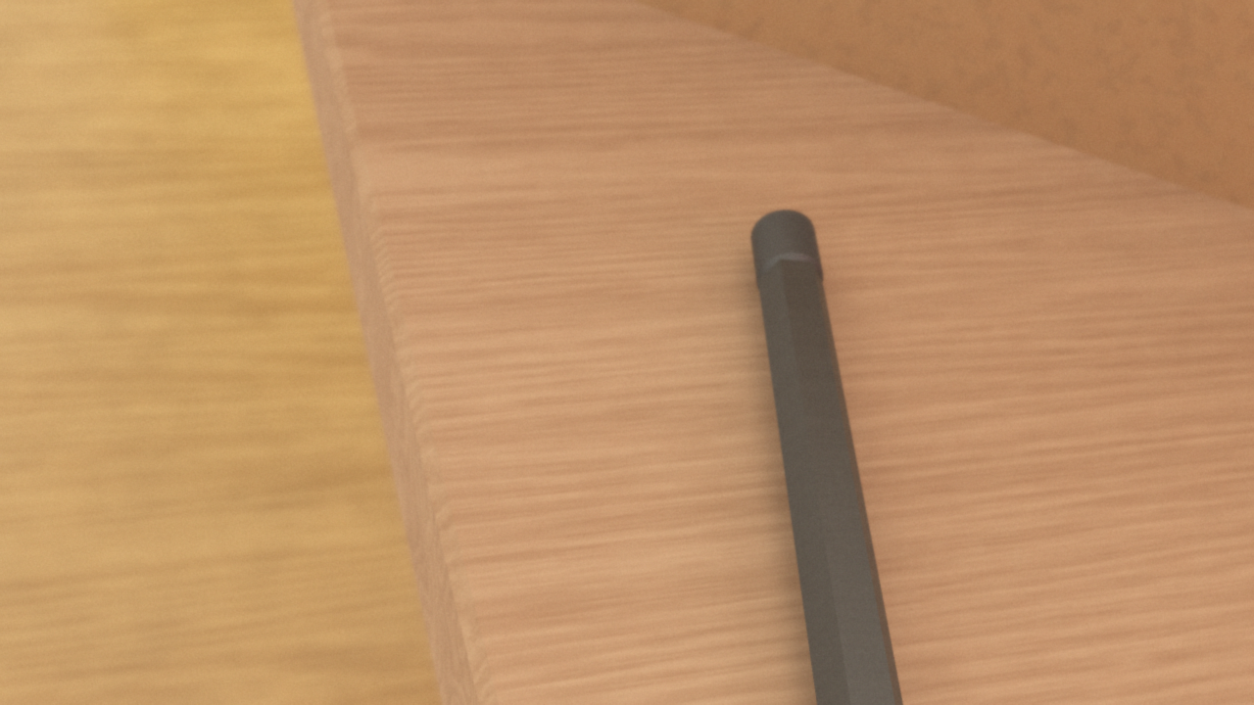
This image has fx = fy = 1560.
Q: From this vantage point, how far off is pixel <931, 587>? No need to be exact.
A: Its depth is about 21 cm.
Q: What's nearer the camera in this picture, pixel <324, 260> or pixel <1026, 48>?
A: Should be pixel <1026, 48>.
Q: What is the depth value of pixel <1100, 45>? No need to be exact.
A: Roughly 29 cm from the viewpoint.
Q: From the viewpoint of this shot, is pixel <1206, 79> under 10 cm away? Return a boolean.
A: false
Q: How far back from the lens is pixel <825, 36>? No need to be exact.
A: Approximately 31 cm.
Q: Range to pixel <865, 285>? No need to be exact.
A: Roughly 26 cm.
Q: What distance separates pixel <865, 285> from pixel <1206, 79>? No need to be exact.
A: Estimated: 8 cm.
